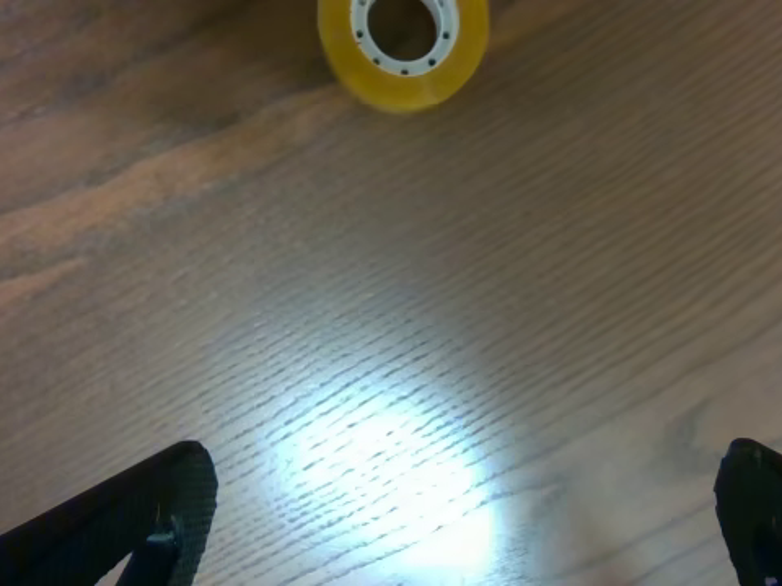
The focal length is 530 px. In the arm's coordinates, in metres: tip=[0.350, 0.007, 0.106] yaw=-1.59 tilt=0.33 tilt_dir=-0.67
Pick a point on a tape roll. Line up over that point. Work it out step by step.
Tape roll: pixel (403, 87)
Where the gripper would land: (397, 330)
Error right in the picture ≈ 0.001 m
Error up in the picture ≈ 0.088 m
Picture right, in the arm's axes = (cos(yaw), sin(yaw)) = (cos(-1.59), sin(-1.59)) = (-0.019, -1.000)
Picture up, in the arm's axes = (-sin(yaw), cos(yaw)) = (1.000, -0.019)
Move = error right * picture right + error up * picture up = 0.001 * (-0.019, -1.000) + 0.088 * (1.000, -0.019) = (0.088, -0.003) m
Goal = tip + move = (0.350, 0.007) + (0.088, -0.003) = (0.438, 0.004) m
Length of the move = sqrt(0.088^2 + (-0.003)^2) = 0.088 m
Lined up before the move (within 0.02 m)? 0.088 >= 0.02, so no
